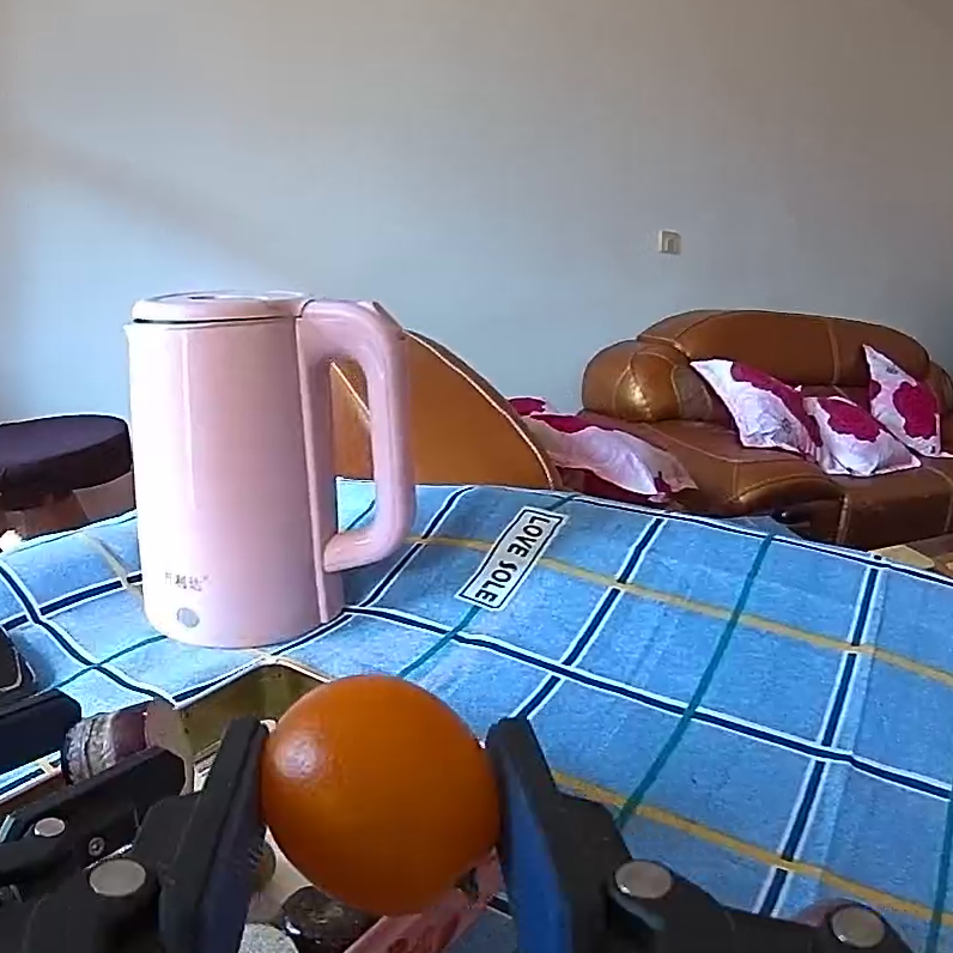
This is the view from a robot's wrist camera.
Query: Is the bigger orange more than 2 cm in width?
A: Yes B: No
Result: A
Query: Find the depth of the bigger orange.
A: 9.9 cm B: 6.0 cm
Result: A
